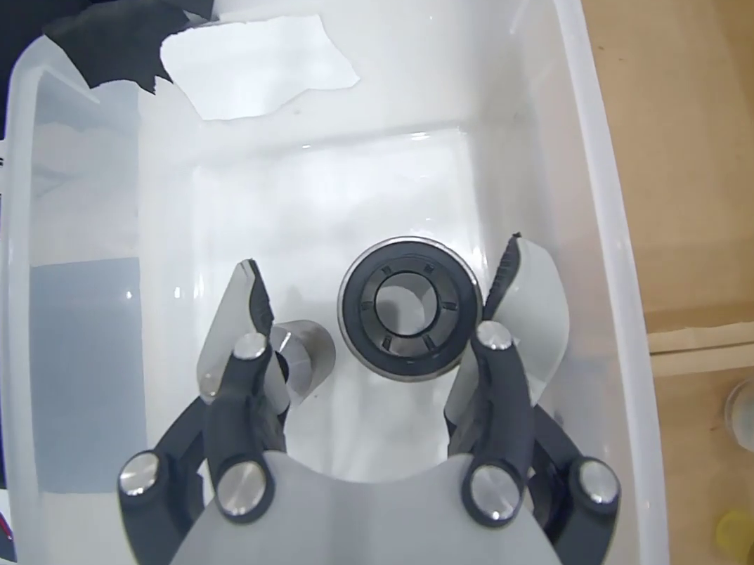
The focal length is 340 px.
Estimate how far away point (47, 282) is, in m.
0.111
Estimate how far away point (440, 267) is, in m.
0.119
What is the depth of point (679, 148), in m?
0.182
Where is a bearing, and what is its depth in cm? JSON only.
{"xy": [365, 343], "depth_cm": 11.8}
